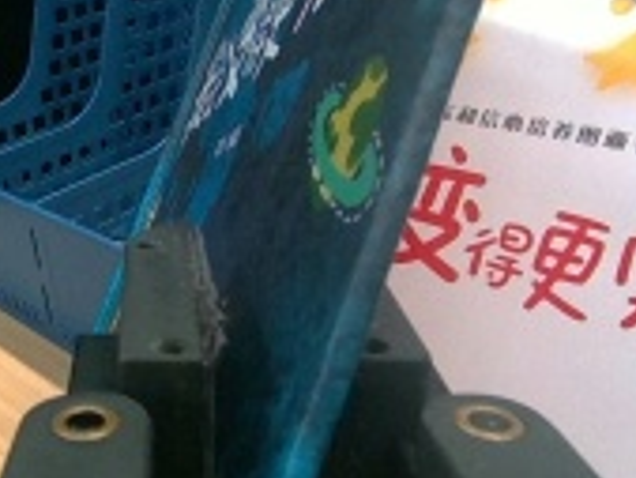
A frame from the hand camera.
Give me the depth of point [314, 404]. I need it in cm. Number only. 7.1
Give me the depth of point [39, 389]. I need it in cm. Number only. 42.1
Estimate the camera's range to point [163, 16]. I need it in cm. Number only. 55.6
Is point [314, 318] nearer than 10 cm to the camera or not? Yes.
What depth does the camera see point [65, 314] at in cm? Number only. 43.3
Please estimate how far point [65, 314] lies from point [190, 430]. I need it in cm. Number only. 37.7
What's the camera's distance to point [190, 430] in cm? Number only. 7.9
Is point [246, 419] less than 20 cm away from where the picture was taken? Yes.
